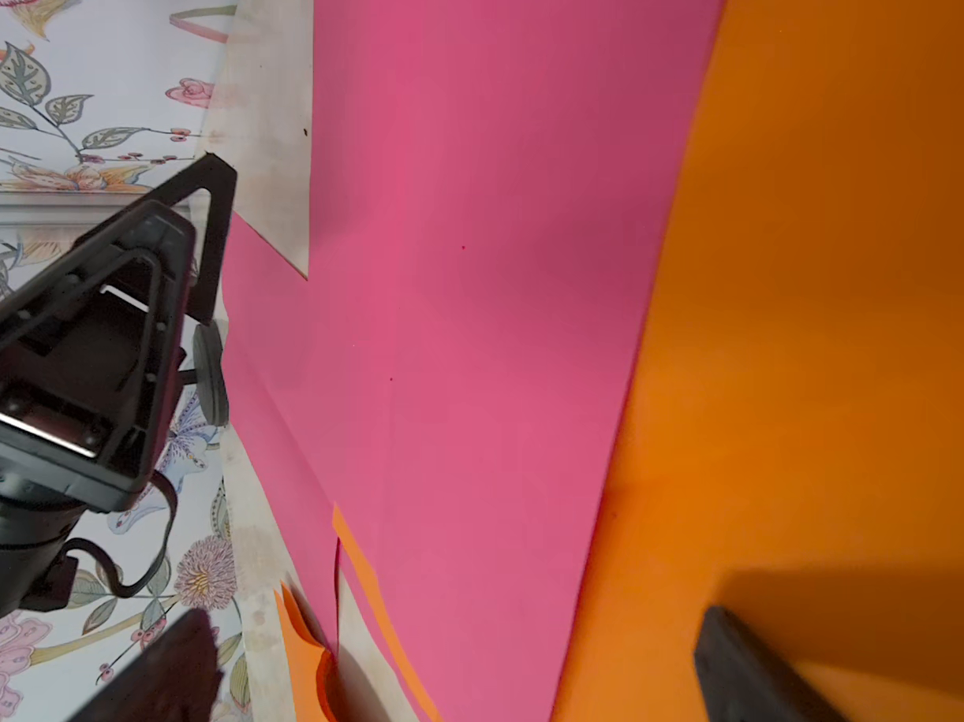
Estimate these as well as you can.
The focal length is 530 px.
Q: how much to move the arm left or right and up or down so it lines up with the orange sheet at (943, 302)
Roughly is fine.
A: Right 6 cm / up 6 cm.
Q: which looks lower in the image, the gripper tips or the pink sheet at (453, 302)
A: The gripper tips.
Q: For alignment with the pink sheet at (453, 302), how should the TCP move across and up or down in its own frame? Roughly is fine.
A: Left 0 cm / up 3 cm.
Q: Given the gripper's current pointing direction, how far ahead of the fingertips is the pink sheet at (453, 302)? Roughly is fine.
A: 8 cm.
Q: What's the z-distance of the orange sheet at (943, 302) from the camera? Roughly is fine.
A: 6 cm.
